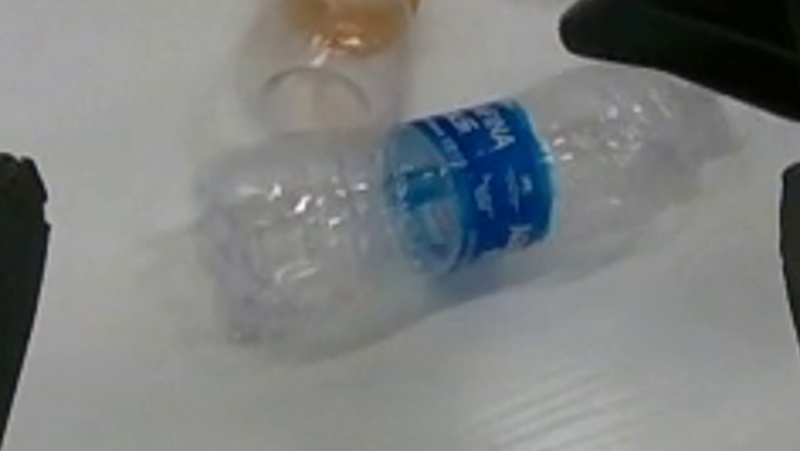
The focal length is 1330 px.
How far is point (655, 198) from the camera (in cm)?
53.7
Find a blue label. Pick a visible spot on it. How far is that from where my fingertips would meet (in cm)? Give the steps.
Where the fingertips would meet: at (415, 178), depth: about 14.9 cm
Blue label: at (500, 174), depth: about 46.5 cm
Ahead = object depth - fingertip depth = 46.5 - 14.9 = 31.6 cm
Right of the fingertips: about 1.7 cm
Down from the fingertips: about 3.3 cm
Distance = sqrt(ahead^2 + right^2 + down^2) = sqrt(31.6^2 + 1.7^2 + 3.3^2) = 31.8 cm
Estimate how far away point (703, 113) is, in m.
0.523
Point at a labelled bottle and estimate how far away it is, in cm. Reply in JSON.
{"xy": [340, 235], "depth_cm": 44.8}
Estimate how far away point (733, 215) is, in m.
0.556
